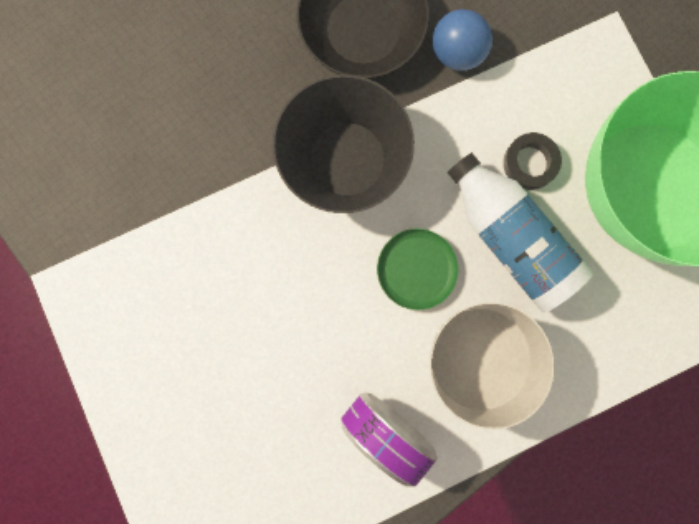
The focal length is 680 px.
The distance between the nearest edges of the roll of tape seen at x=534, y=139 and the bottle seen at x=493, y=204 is 0.6 centimetres.
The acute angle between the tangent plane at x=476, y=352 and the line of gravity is 90°.
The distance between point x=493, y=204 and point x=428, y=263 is 9.1 centimetres.
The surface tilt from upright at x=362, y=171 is 90°.
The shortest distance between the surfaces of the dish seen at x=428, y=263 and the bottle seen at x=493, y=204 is 2.7 centimetres.
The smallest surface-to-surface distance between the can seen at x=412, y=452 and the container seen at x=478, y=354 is 3.5 centimetres.
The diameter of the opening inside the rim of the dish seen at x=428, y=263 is 7.4 centimetres.
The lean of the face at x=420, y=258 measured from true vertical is 90°.
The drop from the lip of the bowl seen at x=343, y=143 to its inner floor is 6.5 centimetres.
